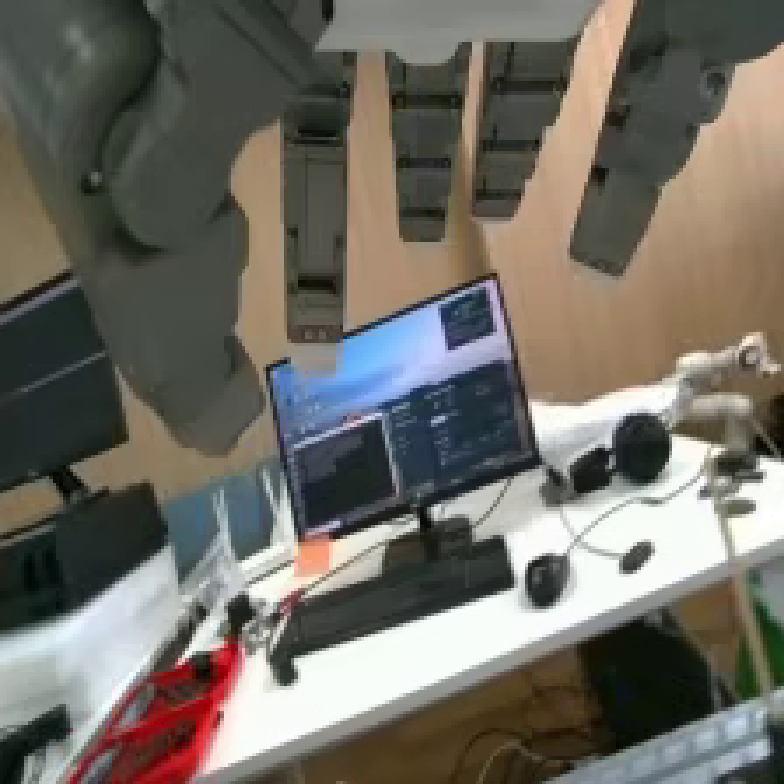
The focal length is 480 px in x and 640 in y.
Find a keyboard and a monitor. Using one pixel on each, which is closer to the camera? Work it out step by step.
Keyboard: at (404, 593), depth ~ 86.0 cm
Monitor: at (425, 404), depth ~ 101.9 cm
Compare the depths: 86.0 < 101.9
Answer: keyboard
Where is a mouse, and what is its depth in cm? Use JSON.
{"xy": [547, 575], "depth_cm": 72.1}
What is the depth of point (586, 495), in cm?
100.0
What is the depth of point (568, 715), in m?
1.539
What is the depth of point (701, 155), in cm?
261.8
